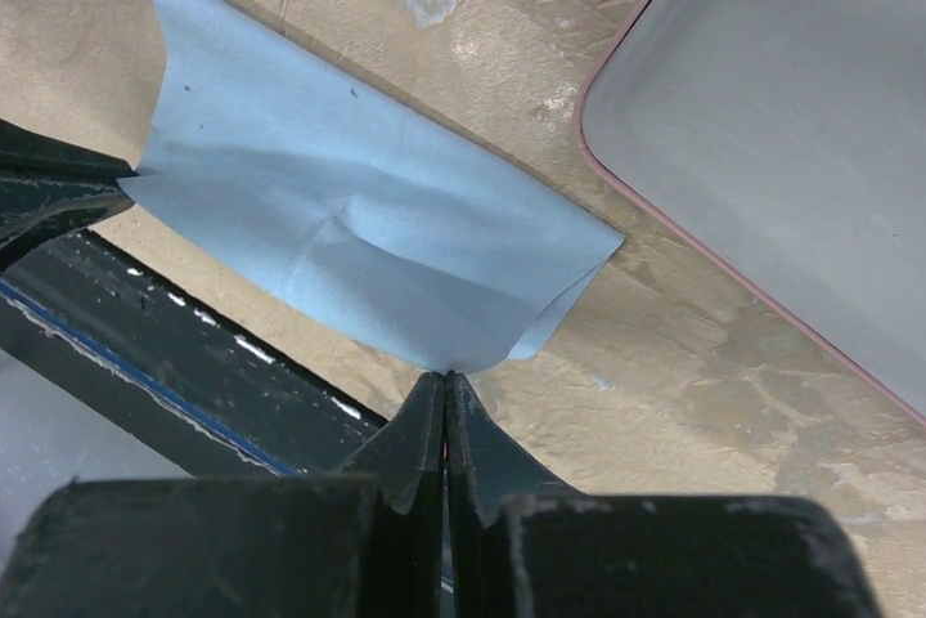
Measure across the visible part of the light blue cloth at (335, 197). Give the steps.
True span ≈ 13.7 cm
Opposite edges: (160, 99), (558, 324)
Apparent span = √((558 - 160)² + (324 - 99)²) = 457 px
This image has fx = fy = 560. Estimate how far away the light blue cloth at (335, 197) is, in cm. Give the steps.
Distance = focal length × true span / apparent span = 560 × 13.7 / 457 = 16.8 cm
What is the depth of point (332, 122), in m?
0.152
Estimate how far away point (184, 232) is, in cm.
18.0
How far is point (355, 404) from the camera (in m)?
0.217
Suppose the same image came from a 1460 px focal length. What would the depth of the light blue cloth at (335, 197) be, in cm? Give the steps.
Distance = focal length × true span / apparent span = 1460 × 13.7 / 457 = 43.8 cm
